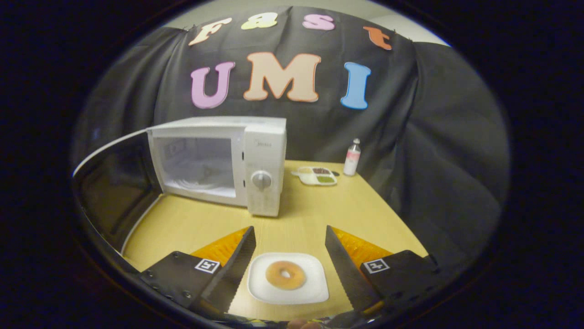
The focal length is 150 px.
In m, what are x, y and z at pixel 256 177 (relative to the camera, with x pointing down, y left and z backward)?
(0.024, 0.078, -0.309)

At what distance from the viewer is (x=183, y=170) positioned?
0.434 meters

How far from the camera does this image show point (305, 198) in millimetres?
479

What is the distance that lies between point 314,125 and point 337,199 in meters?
0.429

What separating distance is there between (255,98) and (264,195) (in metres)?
0.554

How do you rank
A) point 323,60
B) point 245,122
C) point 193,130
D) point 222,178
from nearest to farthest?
point 193,130
point 245,122
point 222,178
point 323,60

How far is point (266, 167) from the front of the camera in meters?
0.305

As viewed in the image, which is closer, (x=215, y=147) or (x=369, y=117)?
(x=215, y=147)

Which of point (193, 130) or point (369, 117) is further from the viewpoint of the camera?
point (369, 117)

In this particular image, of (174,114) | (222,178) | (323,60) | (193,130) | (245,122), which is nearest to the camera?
(193,130)

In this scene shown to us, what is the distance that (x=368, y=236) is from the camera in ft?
1.043

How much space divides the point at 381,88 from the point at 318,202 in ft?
2.515

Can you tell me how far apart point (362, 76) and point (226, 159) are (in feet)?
2.667

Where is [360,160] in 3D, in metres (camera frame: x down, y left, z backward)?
(-0.045, -0.401, -0.799)

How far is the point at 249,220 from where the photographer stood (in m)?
0.358

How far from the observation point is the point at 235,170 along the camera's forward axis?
333 millimetres

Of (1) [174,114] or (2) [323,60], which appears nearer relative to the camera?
(2) [323,60]

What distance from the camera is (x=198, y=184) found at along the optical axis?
39.0 centimetres

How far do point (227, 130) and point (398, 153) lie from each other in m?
0.959

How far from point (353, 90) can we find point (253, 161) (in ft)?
2.196

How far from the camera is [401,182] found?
0.757 meters

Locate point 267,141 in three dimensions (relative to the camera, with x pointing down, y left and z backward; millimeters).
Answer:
(-58, 50, -284)

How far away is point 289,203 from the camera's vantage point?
0.450m
